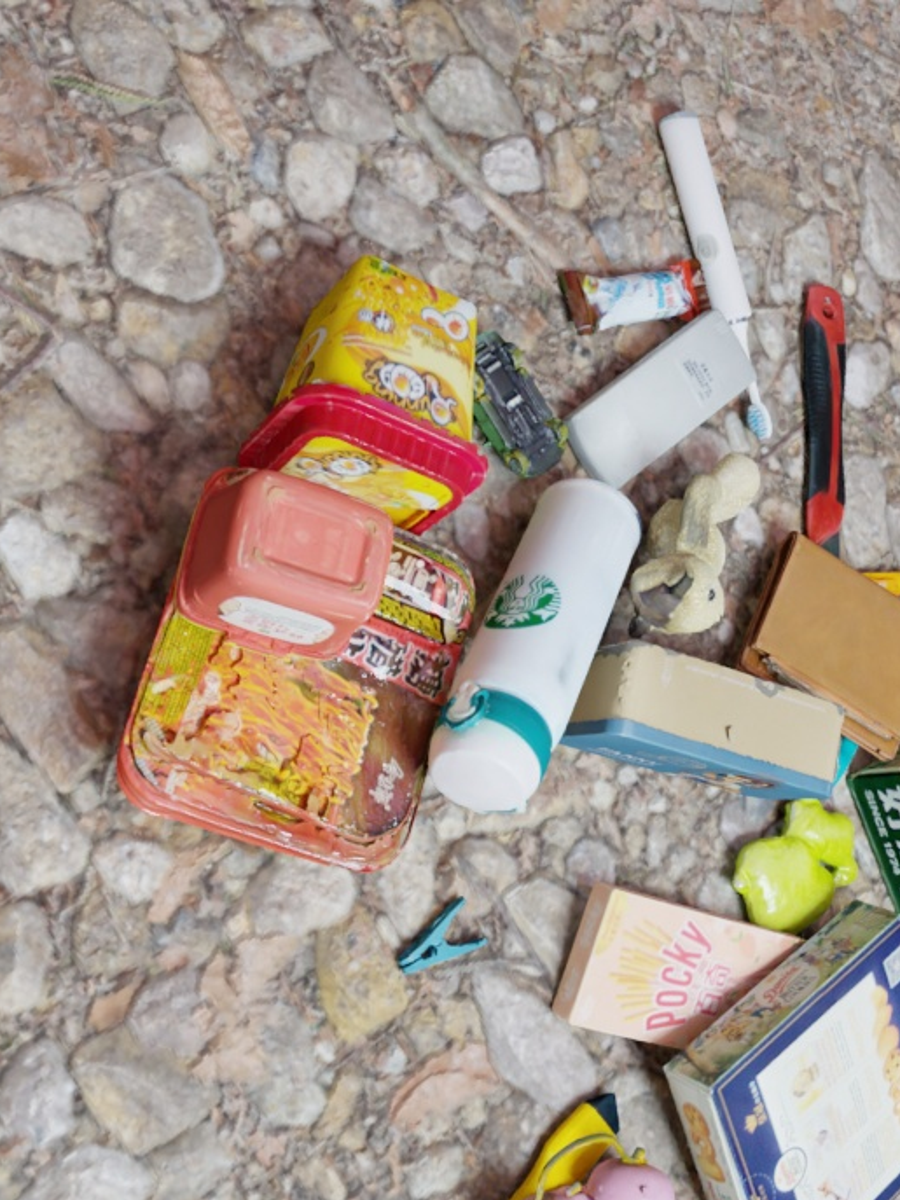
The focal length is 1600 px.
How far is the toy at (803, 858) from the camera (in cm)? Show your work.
Edges: (847, 816), (747, 918)
True span ≈ 9.2 cm
Apparent span = √((847 − 747)² + (918 − 816)²) = 143 px
Depth = focal length × true span ÷ apparent span = 1600 × 9.2 ÷ 143 = 102.9 cm
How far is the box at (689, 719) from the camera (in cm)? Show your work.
Edges: (582, 686), (847, 766)
True span ≈ 16.8 cm
Apparent span = √((847 − 582)² + (766 − 686)²) = 277 px
Depth = focal length × true span ÷ apparent span = 1600 × 16.8 ÷ 277 = 97.0 cm
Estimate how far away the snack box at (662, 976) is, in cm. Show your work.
Edges: (588, 893), (794, 949)
True span ≈ 13.0 cm
Apparent span = √((794 − 588)² + (949 − 893)²) = 213 px
Depth = focal length × true span ÷ apparent span = 1600 × 13.0 ÷ 213 = 97.7 cm
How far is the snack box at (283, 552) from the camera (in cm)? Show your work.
Edges: (186, 538), (381, 595)
True span ≈ 9.8 cm
Apparent span = √((381 − 186)² + (595 − 538)²) = 203 px
Depth = focal length × true span ÷ apparent span = 1600 × 9.8 ÷ 203 = 77.2 cm
